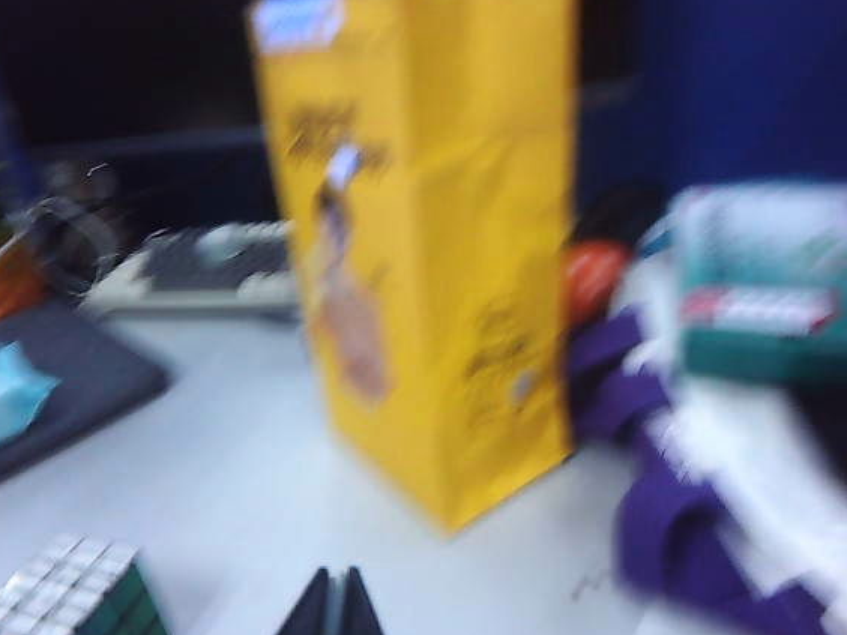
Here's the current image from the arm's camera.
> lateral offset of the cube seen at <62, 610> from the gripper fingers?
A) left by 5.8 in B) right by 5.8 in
A) left by 5.8 in
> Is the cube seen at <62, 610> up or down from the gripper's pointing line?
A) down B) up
A) down
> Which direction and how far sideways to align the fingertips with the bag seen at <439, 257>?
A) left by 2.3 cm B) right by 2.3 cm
B) right by 2.3 cm
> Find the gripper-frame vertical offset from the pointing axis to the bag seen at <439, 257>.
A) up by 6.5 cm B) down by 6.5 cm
B) down by 6.5 cm
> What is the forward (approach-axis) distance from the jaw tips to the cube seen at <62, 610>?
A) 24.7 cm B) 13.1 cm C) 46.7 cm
B) 13.1 cm
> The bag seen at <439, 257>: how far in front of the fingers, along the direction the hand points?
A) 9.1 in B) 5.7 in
A) 9.1 in
